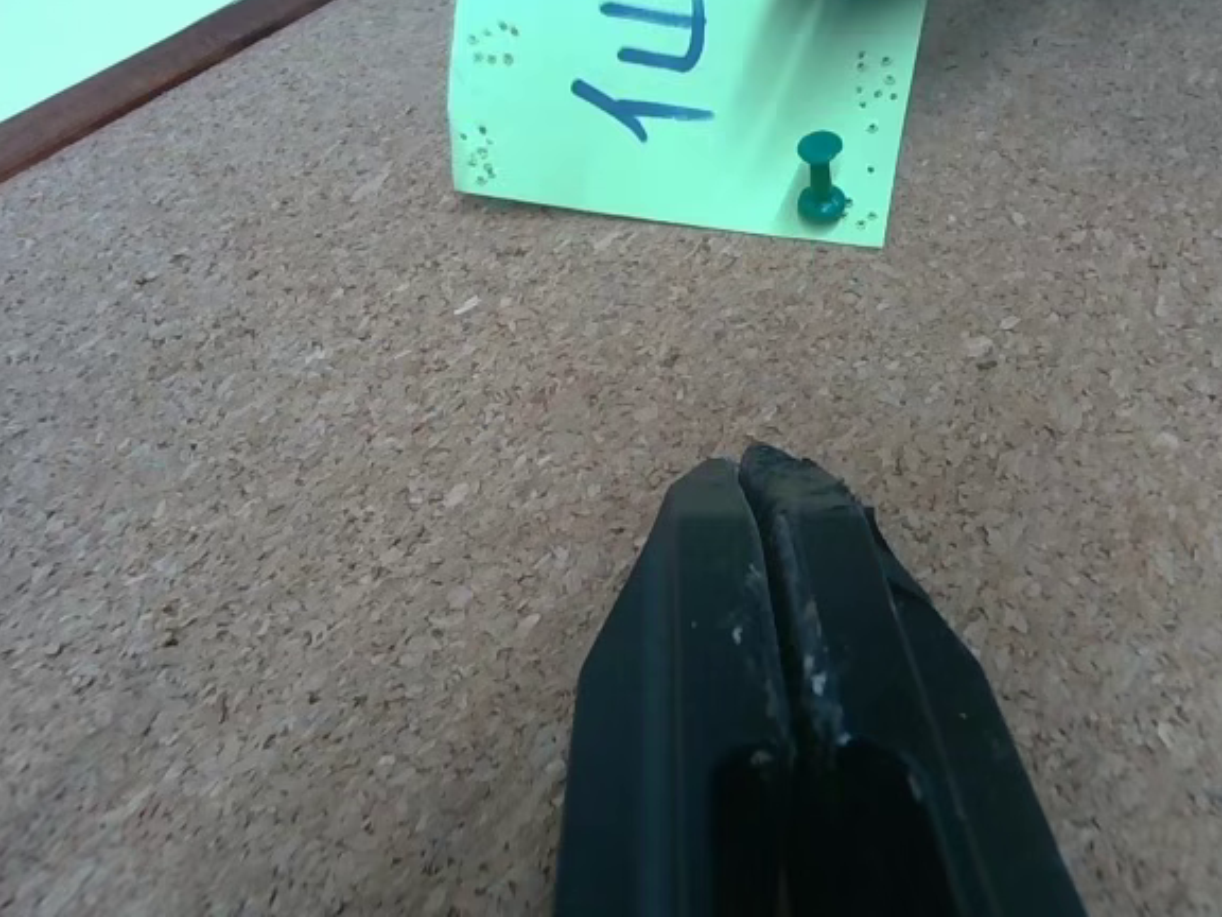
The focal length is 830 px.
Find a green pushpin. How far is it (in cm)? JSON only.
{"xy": [824, 204], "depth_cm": 13.7}
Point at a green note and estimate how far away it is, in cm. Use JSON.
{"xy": [648, 52], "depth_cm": 14.0}
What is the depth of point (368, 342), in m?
0.13
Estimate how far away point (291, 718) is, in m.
0.09
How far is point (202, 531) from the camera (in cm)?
11.0
